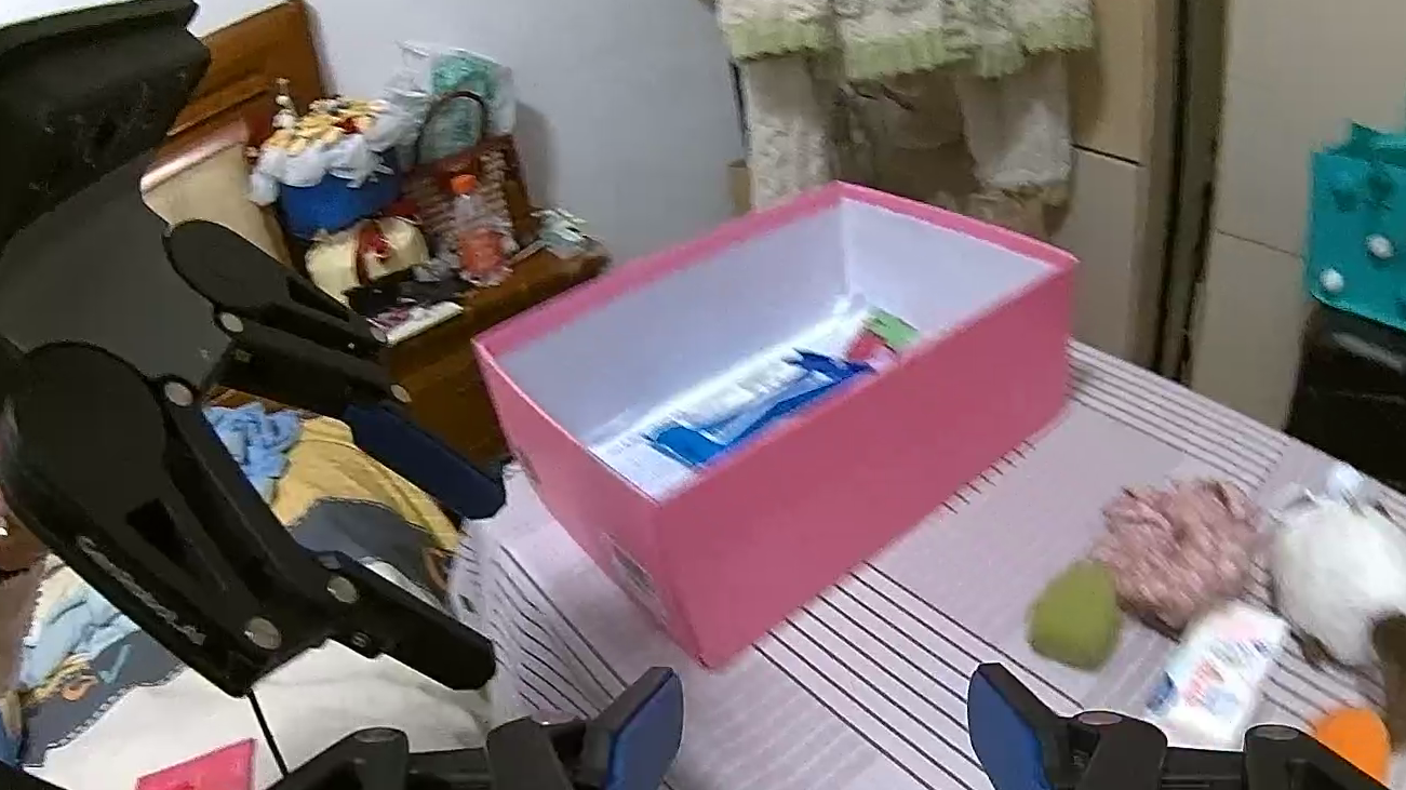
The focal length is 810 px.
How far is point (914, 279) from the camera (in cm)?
53.7
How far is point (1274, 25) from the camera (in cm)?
79.2
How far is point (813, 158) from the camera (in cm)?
105.4
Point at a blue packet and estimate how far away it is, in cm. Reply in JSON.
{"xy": [692, 440], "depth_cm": 48.7}
